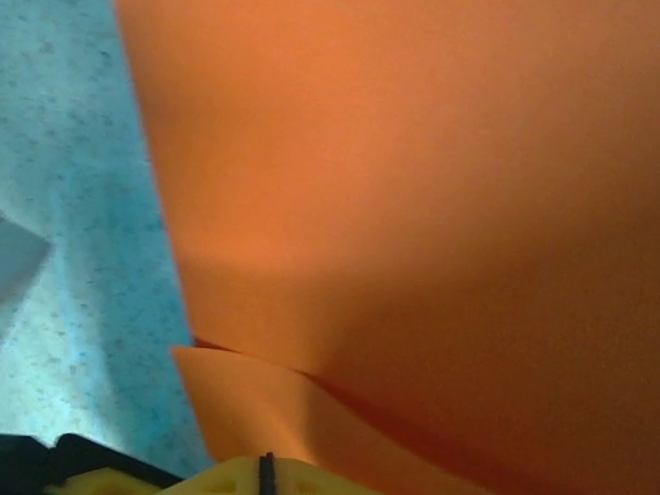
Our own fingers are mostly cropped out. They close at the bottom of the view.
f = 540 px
Operator: Move the end effector until it points at the orange sheet at (426,159) — how far in each direction, sideways and vertical? Measure in cm. Tell me briefly.
Robot: 2.2 cm right and 5.5 cm up, then it's aligned.
Operator: Distance from the jaw tips to the orange sheet at (426,159) along the approach axis? Measure in cm. Tell me briefly.
Robot: Something like 0.9 cm.
